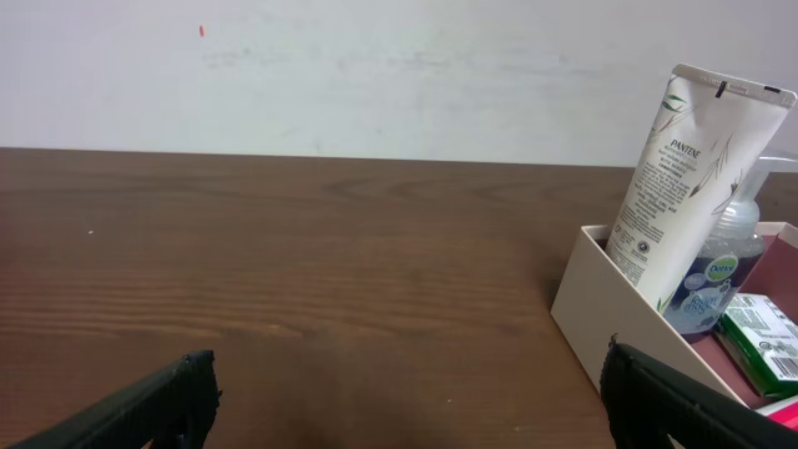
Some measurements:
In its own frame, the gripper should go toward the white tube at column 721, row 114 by 17 cm to the right and 3 cm up.
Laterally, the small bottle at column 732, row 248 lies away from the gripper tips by 23 cm to the right.
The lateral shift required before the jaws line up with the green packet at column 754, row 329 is 27 cm to the right.
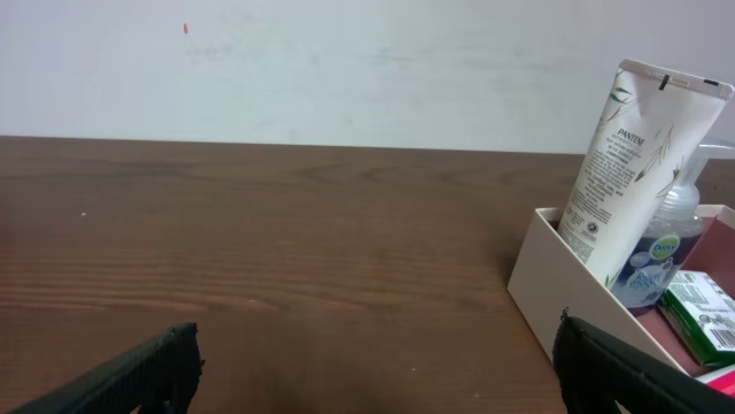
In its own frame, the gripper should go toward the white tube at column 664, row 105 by 17 cm to the right and 3 cm up.
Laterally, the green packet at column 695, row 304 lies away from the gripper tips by 27 cm to the right.
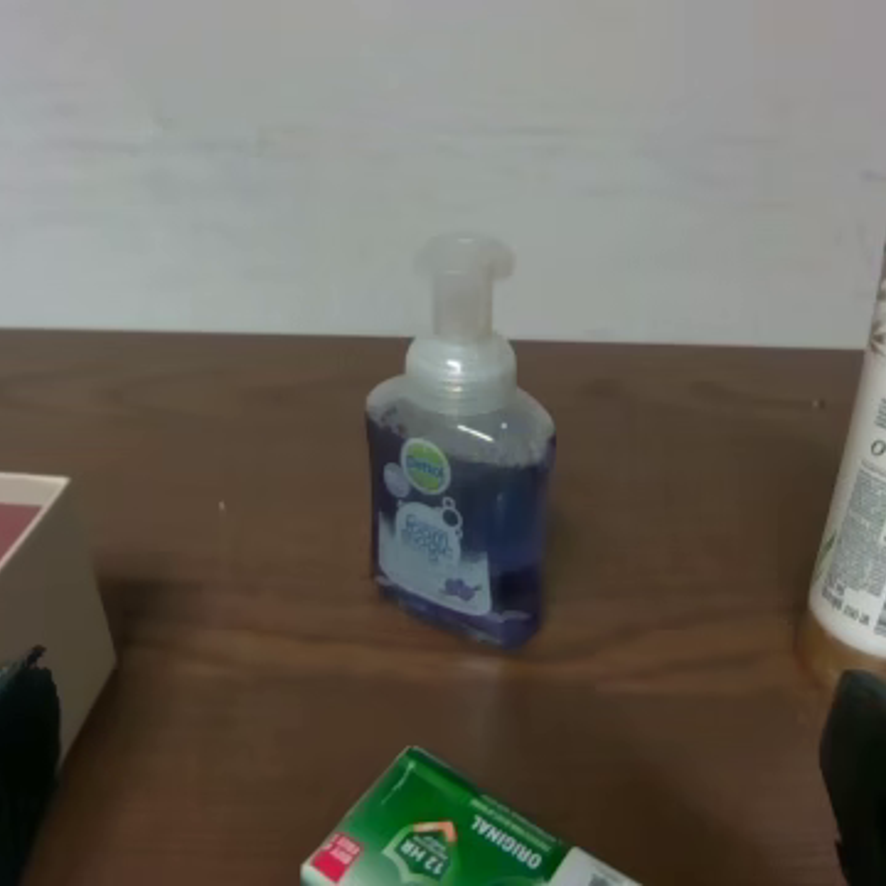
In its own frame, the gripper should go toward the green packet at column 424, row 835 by 0 cm to the left and 13 cm down.
